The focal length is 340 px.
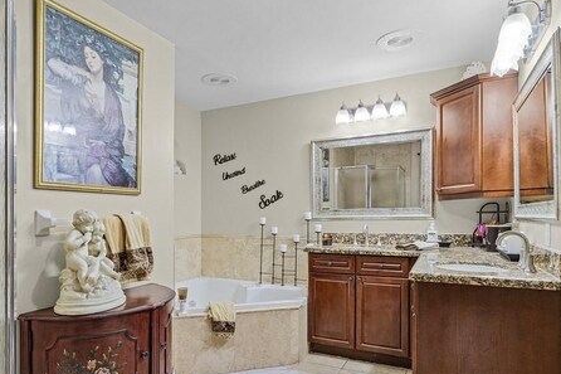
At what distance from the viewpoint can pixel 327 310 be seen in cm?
294

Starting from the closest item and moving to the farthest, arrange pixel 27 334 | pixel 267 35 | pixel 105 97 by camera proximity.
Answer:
pixel 27 334
pixel 105 97
pixel 267 35

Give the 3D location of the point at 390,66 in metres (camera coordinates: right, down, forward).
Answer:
(0.96, -1.06, 3.18)

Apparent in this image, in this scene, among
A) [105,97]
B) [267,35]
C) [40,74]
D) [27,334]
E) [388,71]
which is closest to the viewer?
[27,334]

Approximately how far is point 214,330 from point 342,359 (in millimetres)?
1189

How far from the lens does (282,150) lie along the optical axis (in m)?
3.81

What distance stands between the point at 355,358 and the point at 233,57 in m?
2.79

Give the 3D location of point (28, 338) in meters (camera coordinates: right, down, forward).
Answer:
(-1.13, 0.68, 1.38)

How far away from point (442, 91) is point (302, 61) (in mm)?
1174

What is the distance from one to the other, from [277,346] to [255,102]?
8.66 feet

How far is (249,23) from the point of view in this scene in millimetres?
2416

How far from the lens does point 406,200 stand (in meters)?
3.29

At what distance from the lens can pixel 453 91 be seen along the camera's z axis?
2.84 meters

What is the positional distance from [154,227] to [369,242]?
2049 mm

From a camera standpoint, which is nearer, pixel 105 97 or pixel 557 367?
pixel 557 367

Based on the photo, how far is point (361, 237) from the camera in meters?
3.39

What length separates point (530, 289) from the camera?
1.46m

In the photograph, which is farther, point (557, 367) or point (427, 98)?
point (427, 98)

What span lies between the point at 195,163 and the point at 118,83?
202 centimetres

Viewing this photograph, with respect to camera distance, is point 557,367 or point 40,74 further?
point 40,74

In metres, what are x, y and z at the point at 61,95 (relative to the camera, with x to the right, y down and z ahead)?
(-1.20, -0.49, 1.80)

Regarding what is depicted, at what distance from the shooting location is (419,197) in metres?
3.24

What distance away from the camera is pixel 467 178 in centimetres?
270
